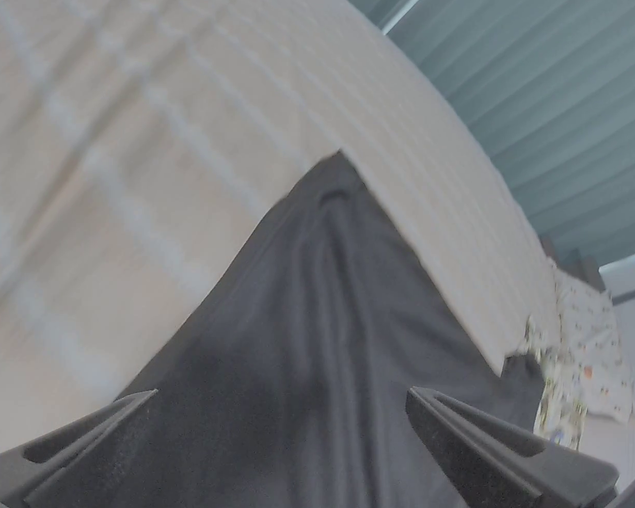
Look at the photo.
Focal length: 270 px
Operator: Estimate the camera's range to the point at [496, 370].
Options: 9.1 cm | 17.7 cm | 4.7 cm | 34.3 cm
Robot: 34.3 cm
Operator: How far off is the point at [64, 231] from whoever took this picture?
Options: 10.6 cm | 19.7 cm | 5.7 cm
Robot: 10.6 cm
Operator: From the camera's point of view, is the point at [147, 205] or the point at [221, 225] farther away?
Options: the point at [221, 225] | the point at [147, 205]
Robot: the point at [221, 225]
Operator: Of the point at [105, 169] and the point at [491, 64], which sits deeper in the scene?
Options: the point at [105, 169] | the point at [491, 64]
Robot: the point at [491, 64]
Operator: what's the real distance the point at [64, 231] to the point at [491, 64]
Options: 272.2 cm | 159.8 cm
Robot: 159.8 cm
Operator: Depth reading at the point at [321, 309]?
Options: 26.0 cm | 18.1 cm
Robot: 18.1 cm
